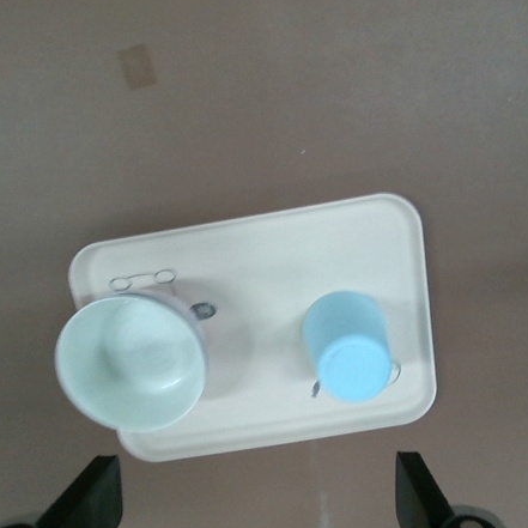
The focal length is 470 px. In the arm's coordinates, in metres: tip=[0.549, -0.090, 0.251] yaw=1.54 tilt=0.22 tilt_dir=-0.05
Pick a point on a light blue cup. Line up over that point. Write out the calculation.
Light blue cup: pixel (343, 326)
Spot straight below the gripper: (278, 269)
Offset right in the picture ≈ 0.050 m
Offset up in the picture ≈ -0.029 m
Picture right, in the arm's axes = (cos(yaw), sin(yaw)) = (cos(1.54), sin(1.54)) = (0.031, 1.000)
Picture up, in the arm's axes = (-sin(yaw), cos(yaw)) = (-1.000, 0.031)
Move = offset right × picture right + offset up × picture up = 0.050 × (0.031, 1.000) + (-0.029) × (-1.000, 0.031) = (0.031, 0.049) m
New position = tip + move = (0.549, -0.090) + (0.031, 0.049) = (0.580, -0.041) m
Length of the move = √(0.031² + 0.049²) = 0.058 m
Already lined up (within 0.02 m)? 0.058 ≥ 0.02, so no
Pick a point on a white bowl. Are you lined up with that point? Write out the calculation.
White bowl: pixel (131, 352)
Spot straight below the gripper: (278, 269)
Offset right in the picture ≈ -0.133 m
Offset up in the picture ≈ -0.069 m
Picture right, in the arm's axes = (cos(yaw), sin(yaw)) = (cos(1.54), sin(1.54)) = (0.031, 1.000)
Picture up, in the arm's axes = (-sin(yaw), cos(yaw)) = (-1.000, 0.031)
Move = offset right × picture right + offset up × picture up = -0.133 × (0.031, 1.000) + (-0.069) × (-1.000, 0.031) = (0.065, -0.135) m
New position = tip + move = (0.549, -0.090) + (0.065, -0.135) = (0.614, -0.225) m
Length of the move = √(0.065² + (-0.135)²) = 0.150 m
Lined up (within 0.02 m)? 0.150 ≥ 0.02, so no
